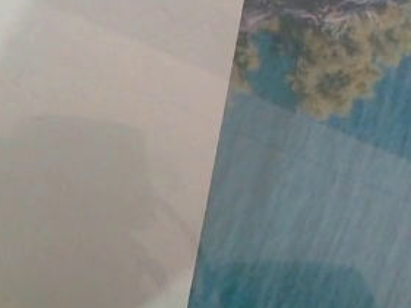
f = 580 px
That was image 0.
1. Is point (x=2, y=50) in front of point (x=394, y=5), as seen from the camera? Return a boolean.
True
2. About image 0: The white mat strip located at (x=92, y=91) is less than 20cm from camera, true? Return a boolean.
True
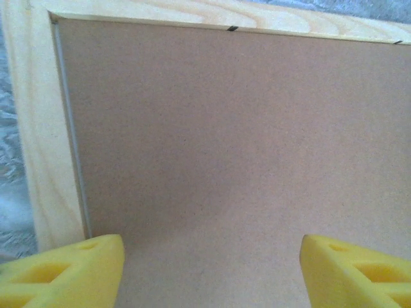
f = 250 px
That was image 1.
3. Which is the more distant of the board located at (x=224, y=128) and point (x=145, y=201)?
board located at (x=224, y=128)
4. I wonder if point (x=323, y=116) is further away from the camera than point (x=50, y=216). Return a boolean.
True
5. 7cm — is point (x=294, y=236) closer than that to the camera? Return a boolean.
False
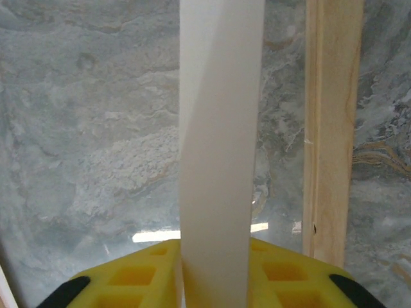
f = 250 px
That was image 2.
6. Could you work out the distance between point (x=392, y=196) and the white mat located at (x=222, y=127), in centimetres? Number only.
12.4
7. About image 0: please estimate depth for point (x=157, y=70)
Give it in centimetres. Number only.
10.8
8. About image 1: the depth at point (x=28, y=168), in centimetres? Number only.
9.4
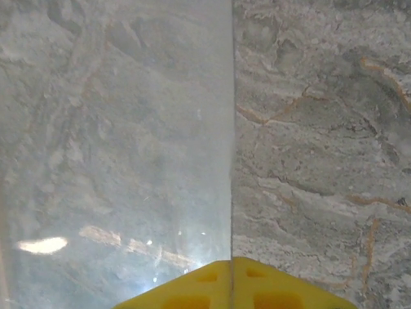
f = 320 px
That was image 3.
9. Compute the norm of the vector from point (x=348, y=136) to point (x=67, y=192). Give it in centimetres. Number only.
17.4
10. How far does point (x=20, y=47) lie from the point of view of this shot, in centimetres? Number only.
19.9
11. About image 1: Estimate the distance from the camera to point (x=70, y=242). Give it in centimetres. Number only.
9.9
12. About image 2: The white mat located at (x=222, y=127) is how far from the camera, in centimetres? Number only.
5.8
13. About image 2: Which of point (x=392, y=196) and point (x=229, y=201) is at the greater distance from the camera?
point (x=392, y=196)
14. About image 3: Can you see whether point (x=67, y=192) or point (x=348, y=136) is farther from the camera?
point (x=67, y=192)
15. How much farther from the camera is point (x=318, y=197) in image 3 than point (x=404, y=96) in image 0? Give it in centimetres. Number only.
3.5
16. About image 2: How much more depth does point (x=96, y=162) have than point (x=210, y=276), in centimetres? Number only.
11.6
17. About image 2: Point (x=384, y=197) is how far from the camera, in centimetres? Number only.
13.4
